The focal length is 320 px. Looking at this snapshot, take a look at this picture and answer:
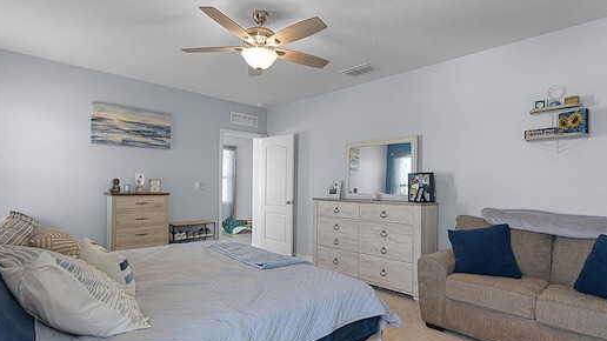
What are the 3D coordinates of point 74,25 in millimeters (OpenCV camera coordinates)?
(-2019, -1275, 2835)

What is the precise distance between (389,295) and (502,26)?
285cm

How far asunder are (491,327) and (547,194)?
1380mm

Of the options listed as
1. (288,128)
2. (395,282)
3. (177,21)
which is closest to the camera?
(177,21)

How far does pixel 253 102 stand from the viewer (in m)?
5.53

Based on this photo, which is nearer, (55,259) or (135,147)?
(55,259)

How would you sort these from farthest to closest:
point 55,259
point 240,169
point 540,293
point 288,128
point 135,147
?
point 240,169 > point 288,128 > point 135,147 > point 540,293 > point 55,259

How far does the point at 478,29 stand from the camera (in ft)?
9.68

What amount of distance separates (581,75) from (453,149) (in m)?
1.21

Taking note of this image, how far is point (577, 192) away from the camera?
2.84m

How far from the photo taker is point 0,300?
98 centimetres

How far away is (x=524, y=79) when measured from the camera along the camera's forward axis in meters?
3.18

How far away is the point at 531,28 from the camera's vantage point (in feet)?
9.66

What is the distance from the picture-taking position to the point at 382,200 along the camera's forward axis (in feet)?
13.3

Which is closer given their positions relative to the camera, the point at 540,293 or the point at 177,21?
the point at 540,293

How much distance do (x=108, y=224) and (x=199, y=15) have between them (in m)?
2.76

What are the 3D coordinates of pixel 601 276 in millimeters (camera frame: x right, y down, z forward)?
(1968, 708, 2160)

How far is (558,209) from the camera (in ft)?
9.61

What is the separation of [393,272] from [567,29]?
2.76 metres

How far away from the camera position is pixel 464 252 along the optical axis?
2738 millimetres

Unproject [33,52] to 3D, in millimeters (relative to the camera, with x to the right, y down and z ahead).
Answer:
(-2931, -1276, 3465)

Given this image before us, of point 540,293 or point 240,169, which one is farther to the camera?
point 240,169

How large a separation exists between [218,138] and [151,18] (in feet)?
8.44
